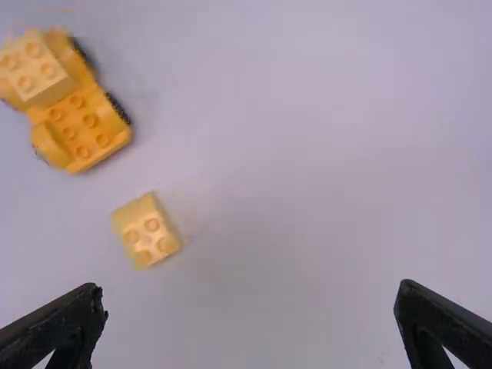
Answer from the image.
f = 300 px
Prompt: To switch this shot from landscape to portrait, suppose you rotate it a quarter turn to the left, counterclockwise. Would the yellow build at <48, 82> then sit below or above the block at <149, 237>?
Response: below

Prompt: Turn the image upside down: which of the yellow build at <48, 82> or the block at <149, 237> would now appear higher?
Response: the block

Prompt: Does hugging the left side of the frame give less or more clearance from the yellow build at <48, 82> than hugging the right side?
Response: less

Prompt: If y coordinates were measured upward from the bottom edge of the photo, which of the block at <149, 237> or the yellow build at <48, 82> would have the smaller y?
Response: the block

Prompt: Using clock directions with 12 straight ahead, is the block at <149, 237> nearer 3 o'clock or 9 o'clock for someone behind the camera facing the same way?
Response: 9 o'clock

